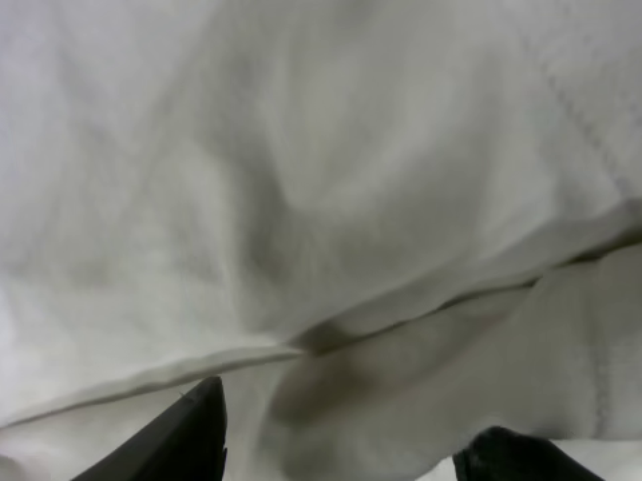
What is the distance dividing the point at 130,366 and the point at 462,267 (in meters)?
0.13

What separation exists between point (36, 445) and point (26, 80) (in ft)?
0.66

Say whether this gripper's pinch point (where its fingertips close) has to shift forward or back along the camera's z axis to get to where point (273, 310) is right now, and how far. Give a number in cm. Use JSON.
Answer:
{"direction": "forward", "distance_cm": 1.8}

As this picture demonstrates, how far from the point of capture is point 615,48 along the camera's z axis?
5.8 cm

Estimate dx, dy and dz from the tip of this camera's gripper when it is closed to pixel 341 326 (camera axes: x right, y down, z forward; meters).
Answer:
(0.000, -0.013, 0.014)

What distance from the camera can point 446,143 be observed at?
0.245ft

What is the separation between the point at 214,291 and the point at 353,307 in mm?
40

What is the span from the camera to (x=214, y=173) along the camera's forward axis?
0.10m

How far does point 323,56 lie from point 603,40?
43 mm

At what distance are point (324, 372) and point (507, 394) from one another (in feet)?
0.16

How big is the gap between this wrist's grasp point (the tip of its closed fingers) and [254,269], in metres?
0.04

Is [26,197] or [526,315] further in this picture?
[26,197]

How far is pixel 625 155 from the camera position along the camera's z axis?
0.06m

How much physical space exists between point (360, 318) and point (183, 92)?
2.51 inches

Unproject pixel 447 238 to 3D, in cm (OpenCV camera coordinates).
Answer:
(2.5, 0.0, 8.4)

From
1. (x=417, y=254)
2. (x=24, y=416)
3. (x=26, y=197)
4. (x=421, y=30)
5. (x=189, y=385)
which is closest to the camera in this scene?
(x=421, y=30)

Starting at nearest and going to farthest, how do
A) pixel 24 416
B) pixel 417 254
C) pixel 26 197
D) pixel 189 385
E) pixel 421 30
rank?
pixel 421 30 → pixel 417 254 → pixel 26 197 → pixel 189 385 → pixel 24 416

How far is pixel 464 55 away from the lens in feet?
0.22

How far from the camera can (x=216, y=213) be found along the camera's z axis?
0.10 m

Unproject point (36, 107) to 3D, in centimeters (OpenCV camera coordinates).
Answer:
(-7.0, -3.3, 11.0)

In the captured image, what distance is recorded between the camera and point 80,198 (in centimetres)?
12.1

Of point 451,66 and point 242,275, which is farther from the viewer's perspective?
point 242,275

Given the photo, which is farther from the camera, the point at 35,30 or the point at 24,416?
the point at 24,416

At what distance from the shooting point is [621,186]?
6.7 cm

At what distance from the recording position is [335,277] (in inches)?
3.93

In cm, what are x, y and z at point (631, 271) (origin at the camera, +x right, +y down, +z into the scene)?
(5.4, 0.5, 7.2)

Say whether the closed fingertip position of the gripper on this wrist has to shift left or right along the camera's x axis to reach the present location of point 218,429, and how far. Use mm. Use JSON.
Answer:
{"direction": "left", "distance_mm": 26}
